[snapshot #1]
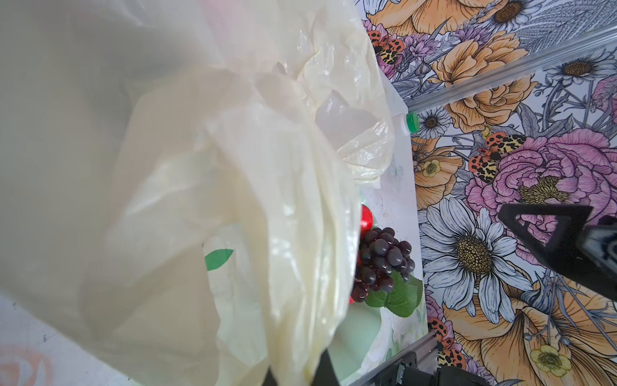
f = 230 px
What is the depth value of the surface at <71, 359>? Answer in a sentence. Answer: It's roughly 5.9 inches from the lens.
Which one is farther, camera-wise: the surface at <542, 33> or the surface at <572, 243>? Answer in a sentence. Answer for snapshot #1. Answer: The surface at <542, 33> lies farther out.
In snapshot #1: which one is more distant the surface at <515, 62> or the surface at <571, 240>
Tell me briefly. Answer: Farther: the surface at <515, 62>
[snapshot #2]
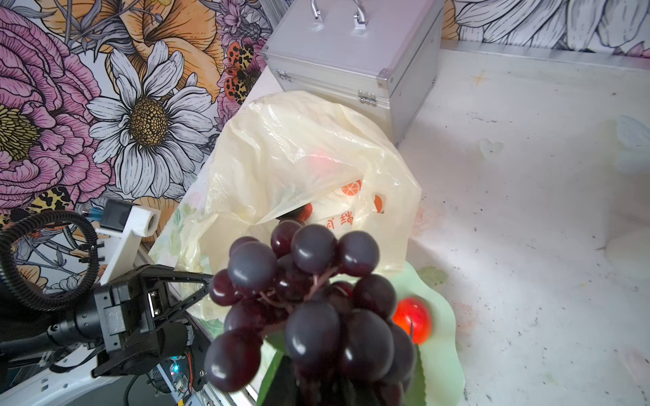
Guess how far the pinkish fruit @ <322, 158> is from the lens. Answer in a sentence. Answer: The camera is 14.5 inches from the pinkish fruit @ <322, 158>.
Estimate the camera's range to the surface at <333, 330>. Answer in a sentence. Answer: I'd estimate 2.7 inches.
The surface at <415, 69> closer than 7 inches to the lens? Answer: No.
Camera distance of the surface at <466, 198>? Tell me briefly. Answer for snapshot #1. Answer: Close to 29.8 inches.
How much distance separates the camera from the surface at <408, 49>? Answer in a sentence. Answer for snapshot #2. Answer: I'd say 11.9 inches.
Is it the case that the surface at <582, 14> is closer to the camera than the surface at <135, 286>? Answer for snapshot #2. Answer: No.
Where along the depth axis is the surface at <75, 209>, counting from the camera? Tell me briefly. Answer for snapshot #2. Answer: 19.7 inches.
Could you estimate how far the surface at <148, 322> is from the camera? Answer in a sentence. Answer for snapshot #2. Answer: It's 9.9 inches away.
